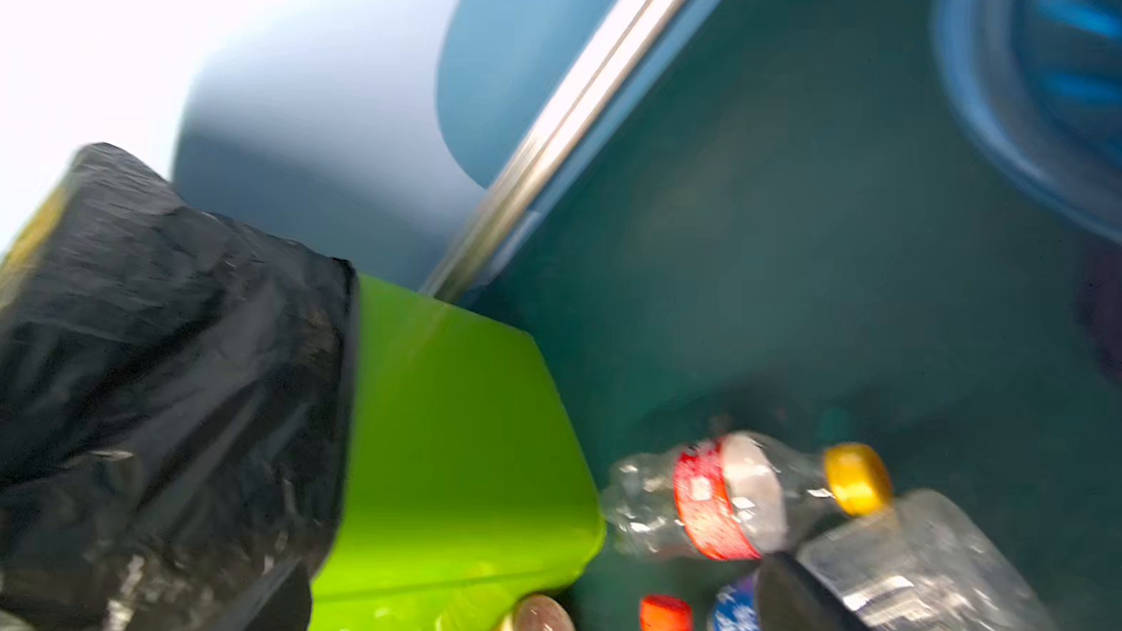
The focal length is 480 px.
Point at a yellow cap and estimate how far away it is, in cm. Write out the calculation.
Position in the image: (853, 468)
Edge pixels: (828, 486), (886, 469)
Size in the image = √((886 - 828)² + (486 - 469)²) = 60 px
Actual size ≈ 2.7 cm
Depth = focal length · actual size / size in the image = 480 · 2.7 / 60 = 21.6 cm
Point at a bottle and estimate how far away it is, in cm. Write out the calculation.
Position in the image: (730, 497)
Edge pixels: (612, 526), (883, 464)
Size in the image = √((883 - 612)² + (526 - 464)²) = 278 px
Actual size ≈ 15.1 cm
Depth = focal length · actual size / size in the image = 480 · 15.1 / 278 = 26.1 cm
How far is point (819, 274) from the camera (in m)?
0.30
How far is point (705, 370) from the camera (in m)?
0.34
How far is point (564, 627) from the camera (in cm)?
36.9
